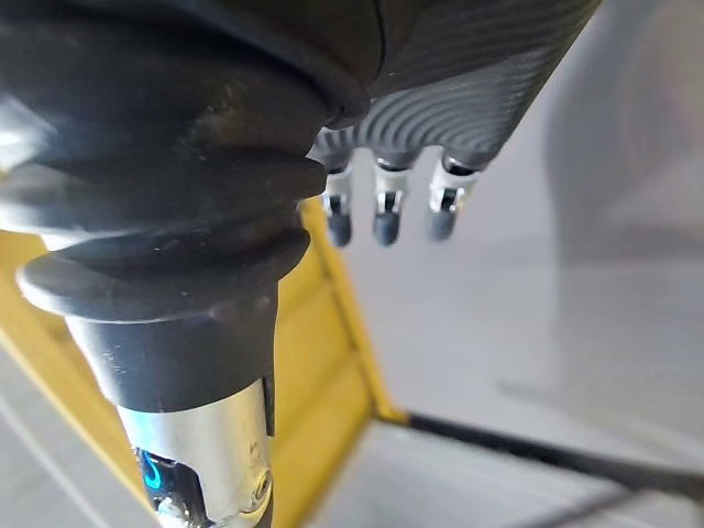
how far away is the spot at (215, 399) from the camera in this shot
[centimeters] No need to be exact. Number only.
7
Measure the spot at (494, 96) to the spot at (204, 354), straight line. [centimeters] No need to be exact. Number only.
10
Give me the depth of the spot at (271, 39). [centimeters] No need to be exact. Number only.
5
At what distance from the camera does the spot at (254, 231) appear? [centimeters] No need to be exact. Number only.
6
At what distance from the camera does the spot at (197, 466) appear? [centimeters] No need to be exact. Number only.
8
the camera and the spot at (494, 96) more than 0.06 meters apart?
Yep
